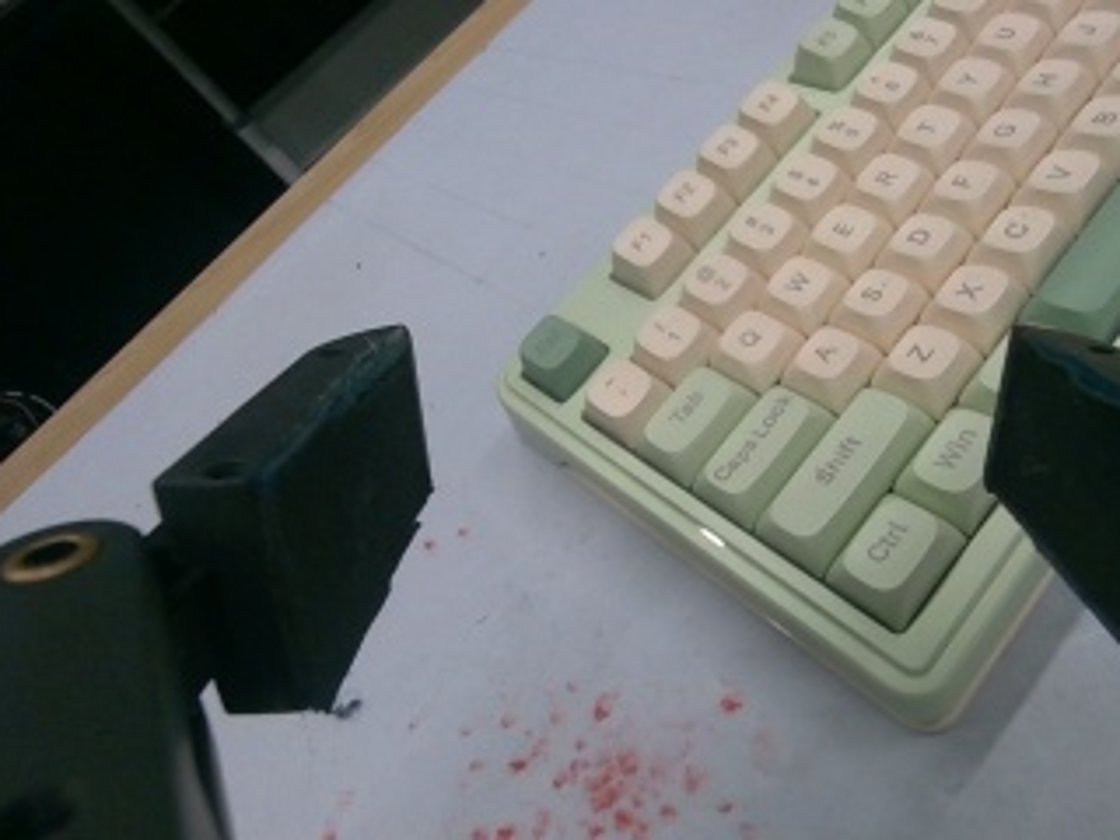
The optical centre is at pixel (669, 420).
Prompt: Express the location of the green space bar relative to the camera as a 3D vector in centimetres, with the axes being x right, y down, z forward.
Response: (9.4, -3.5, 15.8)

